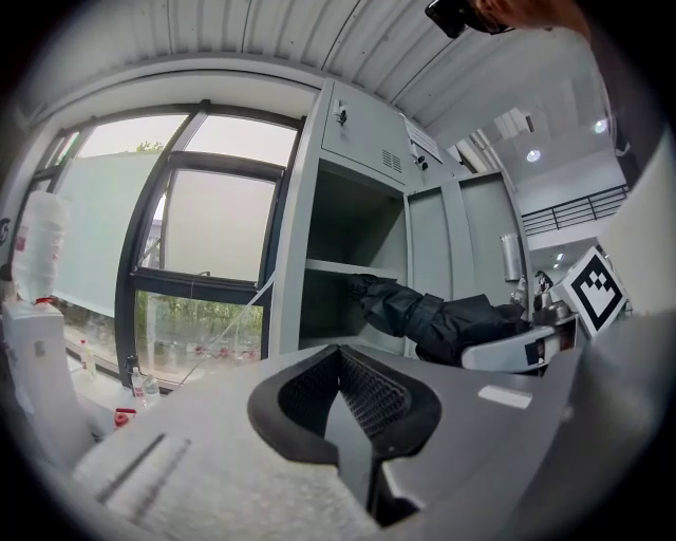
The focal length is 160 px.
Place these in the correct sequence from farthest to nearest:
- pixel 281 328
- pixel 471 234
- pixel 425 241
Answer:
pixel 425 241
pixel 471 234
pixel 281 328

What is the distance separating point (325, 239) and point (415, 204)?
0.421 m

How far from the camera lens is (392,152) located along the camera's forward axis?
406 millimetres

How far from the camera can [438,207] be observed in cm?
33.1

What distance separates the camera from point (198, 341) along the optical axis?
32.96 inches

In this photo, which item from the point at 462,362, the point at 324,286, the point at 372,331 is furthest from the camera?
the point at 324,286

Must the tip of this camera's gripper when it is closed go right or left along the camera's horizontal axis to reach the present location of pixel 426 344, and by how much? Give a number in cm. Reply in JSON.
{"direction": "right", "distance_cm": 9.4}

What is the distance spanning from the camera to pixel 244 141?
0.976 metres

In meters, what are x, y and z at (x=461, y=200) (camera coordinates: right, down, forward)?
(0.278, -0.149, 0.284)

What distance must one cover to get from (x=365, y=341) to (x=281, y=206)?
2.950 ft

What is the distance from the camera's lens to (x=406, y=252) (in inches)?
15.54

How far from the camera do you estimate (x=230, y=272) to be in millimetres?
897

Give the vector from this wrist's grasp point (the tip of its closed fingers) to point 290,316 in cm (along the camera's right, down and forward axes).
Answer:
(-7.8, 2.3, 12.5)

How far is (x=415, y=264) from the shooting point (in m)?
0.359

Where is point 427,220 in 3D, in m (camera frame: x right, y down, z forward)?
(0.225, -0.116, 0.352)

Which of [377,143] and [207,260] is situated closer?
[377,143]

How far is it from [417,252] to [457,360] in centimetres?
27.8

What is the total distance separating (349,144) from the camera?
33.9cm

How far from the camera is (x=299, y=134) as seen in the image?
107.4 centimetres

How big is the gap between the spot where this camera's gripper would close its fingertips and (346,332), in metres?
0.526

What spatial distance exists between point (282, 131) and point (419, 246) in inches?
61.05

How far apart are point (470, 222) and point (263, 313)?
951mm

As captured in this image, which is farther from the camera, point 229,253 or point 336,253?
point 229,253

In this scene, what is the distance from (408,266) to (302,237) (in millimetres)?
253

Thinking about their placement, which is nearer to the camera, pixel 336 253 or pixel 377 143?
pixel 377 143

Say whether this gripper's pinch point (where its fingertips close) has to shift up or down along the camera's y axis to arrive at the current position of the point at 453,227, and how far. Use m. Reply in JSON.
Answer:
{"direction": "up", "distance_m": 0.140}

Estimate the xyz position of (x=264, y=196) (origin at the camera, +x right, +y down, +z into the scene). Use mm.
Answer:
(-507, -506, 1015)
